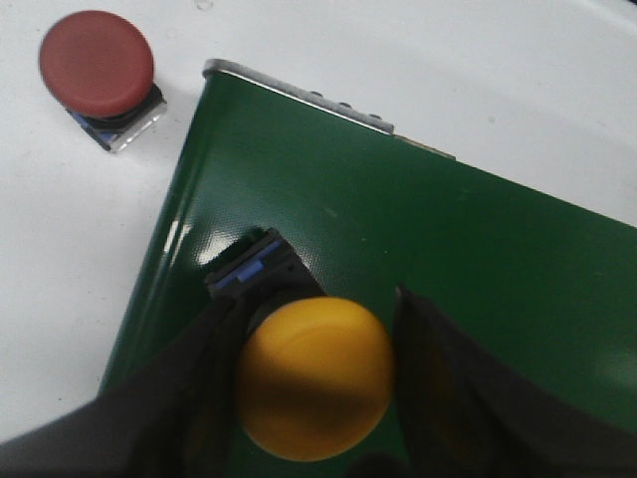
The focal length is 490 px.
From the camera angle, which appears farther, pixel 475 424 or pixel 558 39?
pixel 558 39

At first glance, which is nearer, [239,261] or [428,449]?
[428,449]

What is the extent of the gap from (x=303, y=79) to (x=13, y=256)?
17.0 cm

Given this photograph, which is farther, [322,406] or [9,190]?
[9,190]

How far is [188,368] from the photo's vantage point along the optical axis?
3.33 inches

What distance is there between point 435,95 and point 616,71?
139mm

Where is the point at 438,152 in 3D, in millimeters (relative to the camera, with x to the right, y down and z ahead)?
(53, -28, 217)

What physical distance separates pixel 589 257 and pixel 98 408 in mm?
229

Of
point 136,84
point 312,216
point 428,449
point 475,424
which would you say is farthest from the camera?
point 312,216

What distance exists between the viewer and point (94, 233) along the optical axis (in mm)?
241

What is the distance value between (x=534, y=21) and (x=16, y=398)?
14.24 inches

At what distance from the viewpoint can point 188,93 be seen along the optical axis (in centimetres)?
25.6

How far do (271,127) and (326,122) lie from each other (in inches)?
0.93

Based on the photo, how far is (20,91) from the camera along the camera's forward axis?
23.6 cm

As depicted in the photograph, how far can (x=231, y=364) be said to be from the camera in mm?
111

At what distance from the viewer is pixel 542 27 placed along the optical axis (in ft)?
1.048

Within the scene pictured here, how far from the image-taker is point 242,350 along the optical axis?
117 millimetres

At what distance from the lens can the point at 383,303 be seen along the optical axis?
8.15 inches

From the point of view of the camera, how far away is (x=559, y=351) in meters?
0.228

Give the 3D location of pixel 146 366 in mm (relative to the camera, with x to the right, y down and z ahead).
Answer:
(-30, 26, 86)

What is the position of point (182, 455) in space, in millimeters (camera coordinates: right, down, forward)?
(-21, 37, 77)

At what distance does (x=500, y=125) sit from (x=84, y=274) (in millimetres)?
251

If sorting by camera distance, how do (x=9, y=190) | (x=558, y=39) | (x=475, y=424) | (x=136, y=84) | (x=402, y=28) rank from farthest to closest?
(x=558, y=39) > (x=402, y=28) > (x=9, y=190) > (x=136, y=84) > (x=475, y=424)
